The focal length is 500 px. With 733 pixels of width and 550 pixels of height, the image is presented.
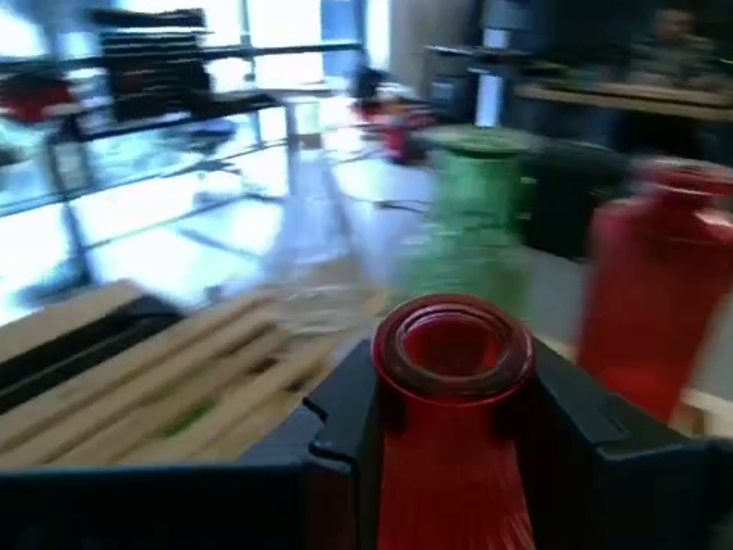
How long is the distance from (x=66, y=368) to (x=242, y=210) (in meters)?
2.946

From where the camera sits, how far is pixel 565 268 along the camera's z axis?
275.1 cm

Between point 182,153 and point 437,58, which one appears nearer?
point 182,153

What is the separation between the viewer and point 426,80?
4.296m

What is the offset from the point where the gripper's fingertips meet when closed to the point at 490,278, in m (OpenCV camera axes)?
(0.041, -0.017, 0.120)

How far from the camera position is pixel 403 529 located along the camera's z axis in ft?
0.319

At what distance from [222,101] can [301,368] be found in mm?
2509

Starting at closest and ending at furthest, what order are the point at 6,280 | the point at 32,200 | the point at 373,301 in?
the point at 373,301
the point at 6,280
the point at 32,200

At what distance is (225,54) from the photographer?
3588mm

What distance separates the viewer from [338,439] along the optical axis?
0.209 ft

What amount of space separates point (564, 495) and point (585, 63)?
3.549 meters

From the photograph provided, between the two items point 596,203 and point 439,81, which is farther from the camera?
point 439,81

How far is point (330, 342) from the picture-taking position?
0.308 metres

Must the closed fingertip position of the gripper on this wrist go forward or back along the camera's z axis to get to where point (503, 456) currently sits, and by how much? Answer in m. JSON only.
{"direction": "back", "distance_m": 0.020}

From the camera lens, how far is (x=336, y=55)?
419.4 cm

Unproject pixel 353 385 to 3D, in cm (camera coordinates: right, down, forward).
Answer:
(-0.2, 1.8, 8.0)

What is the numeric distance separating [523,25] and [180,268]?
269.5cm

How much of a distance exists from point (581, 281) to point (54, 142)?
257.5cm

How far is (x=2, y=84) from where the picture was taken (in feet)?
6.912

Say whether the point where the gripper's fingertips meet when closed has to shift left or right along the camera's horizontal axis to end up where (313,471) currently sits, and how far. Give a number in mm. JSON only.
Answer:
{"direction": "left", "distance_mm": 22}

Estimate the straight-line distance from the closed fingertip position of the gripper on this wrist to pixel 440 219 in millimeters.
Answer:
132

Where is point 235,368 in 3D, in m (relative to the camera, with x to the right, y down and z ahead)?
(-0.074, 0.054, 0.287)

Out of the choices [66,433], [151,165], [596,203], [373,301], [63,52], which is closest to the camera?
[66,433]

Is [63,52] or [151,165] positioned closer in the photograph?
[63,52]

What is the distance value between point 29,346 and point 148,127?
197.9 cm

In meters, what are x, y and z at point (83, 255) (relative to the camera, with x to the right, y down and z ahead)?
(-1.366, -0.092, 2.462)

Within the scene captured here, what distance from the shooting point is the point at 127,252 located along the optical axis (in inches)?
110.12
